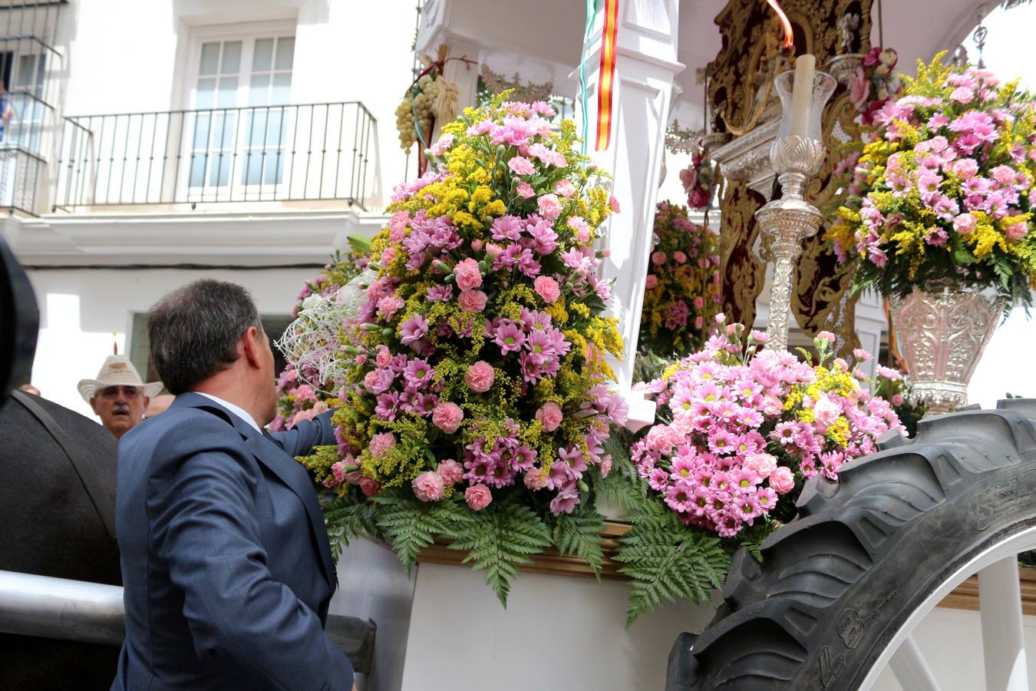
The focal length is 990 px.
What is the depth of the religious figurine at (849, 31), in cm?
435.2
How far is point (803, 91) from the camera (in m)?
2.836
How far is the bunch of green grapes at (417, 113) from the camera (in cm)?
468.8
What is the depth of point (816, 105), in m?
2.906
